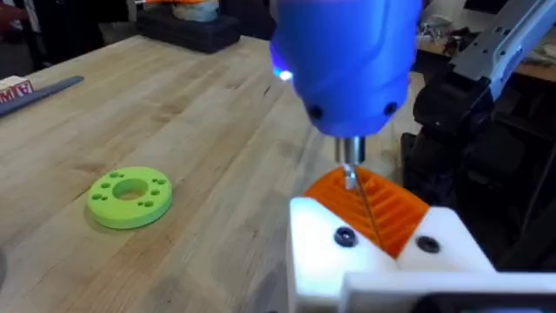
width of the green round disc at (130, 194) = 9 centimetres
